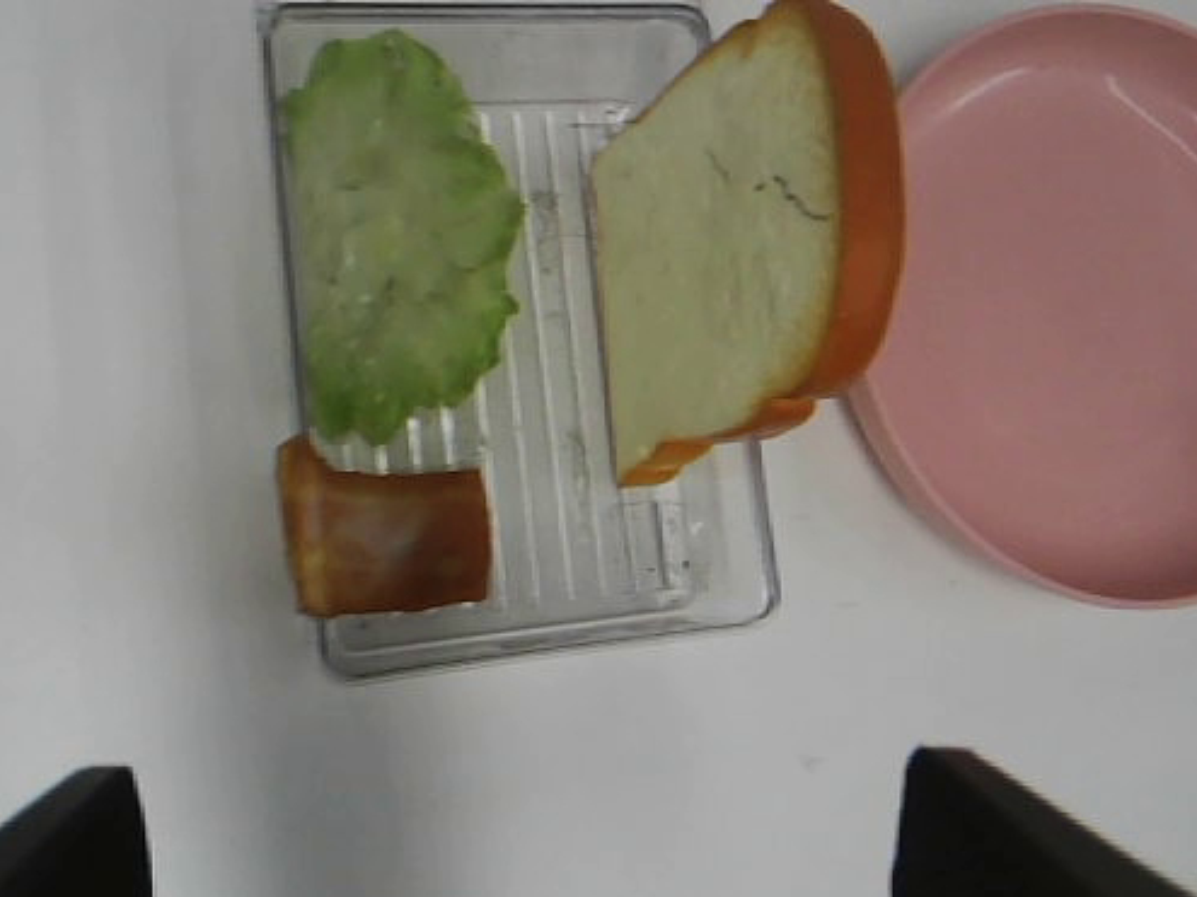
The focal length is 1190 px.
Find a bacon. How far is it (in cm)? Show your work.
Pixel: (378, 542)
Opposite edges: (287, 527), (487, 515)
Apparent span = √((487 - 287)² + (527 - 515)²) = 200 px
Physical span ≈ 6.3 cm
Depth = focal length · physical span / apparent span = 1190 · 6.3 / 200 = 37.5 cm
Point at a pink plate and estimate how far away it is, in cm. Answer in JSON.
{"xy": [1077, 397], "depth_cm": 42.5}
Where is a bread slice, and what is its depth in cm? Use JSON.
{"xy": [748, 199], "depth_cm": 29.8}
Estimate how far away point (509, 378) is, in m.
0.383
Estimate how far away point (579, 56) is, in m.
0.372
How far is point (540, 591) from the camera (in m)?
0.378
